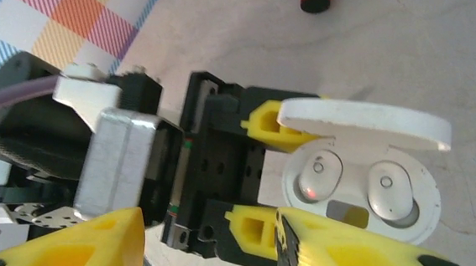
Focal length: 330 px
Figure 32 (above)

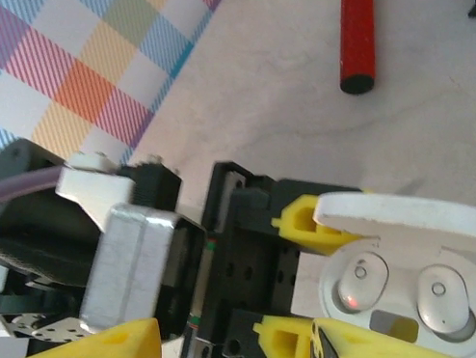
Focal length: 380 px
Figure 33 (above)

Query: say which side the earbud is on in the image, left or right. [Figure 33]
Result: Right
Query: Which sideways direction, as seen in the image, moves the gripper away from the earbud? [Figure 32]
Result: Left
